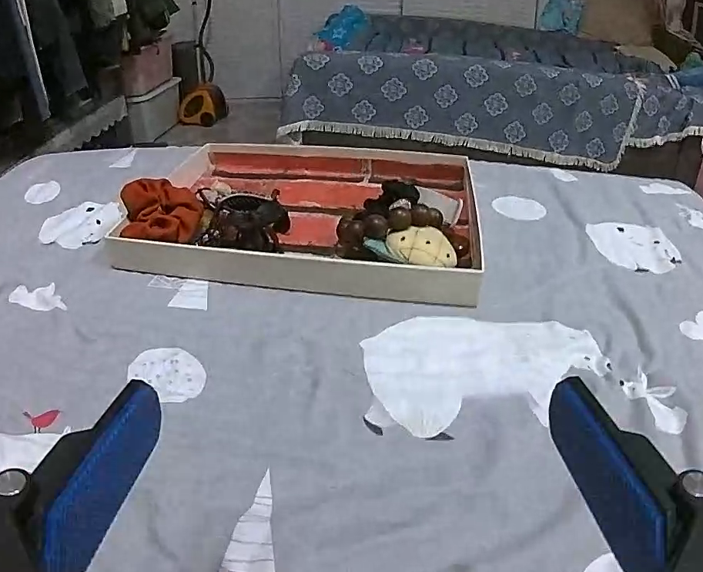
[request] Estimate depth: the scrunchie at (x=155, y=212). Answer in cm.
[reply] about 41.6 cm
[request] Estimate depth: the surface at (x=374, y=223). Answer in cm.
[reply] about 37.8 cm
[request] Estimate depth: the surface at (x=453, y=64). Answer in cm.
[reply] about 143.8 cm
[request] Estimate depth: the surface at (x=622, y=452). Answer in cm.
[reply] about 7.6 cm
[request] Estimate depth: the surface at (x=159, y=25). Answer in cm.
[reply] about 223.5 cm
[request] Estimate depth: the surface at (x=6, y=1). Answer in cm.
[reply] about 116.8 cm
